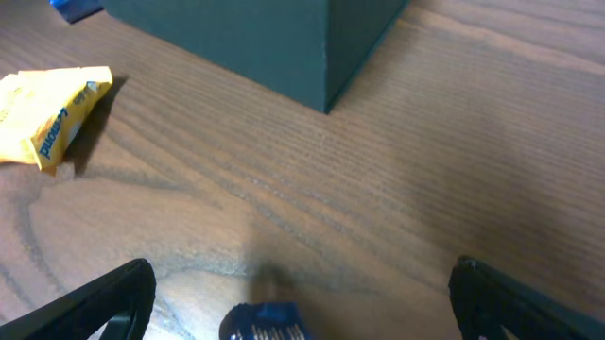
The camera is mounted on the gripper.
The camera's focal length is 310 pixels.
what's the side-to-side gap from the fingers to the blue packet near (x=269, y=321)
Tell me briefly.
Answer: Should be 1.2 cm to the left.
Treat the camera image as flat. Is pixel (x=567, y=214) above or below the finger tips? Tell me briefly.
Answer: Pixel (x=567, y=214) appears above the finger tips in the camera image.
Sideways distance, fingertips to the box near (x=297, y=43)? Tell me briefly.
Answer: Around 0.2 cm to the left.
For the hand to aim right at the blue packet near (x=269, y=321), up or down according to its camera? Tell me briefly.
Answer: Down in the wrist-cam view.
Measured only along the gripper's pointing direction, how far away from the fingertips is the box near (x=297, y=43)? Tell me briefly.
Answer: The box near (x=297, y=43): 9.2 cm.
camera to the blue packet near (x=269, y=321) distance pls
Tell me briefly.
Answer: Maybe 11.9 cm.
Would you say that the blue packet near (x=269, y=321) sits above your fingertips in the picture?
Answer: No.
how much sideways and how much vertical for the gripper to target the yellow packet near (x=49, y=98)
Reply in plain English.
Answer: Needs 14.5 cm to the left and 3.5 cm up to point at the yellow packet near (x=49, y=98).
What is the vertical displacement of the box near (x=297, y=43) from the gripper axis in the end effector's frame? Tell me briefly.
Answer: 6.4 cm up in the tool frame.
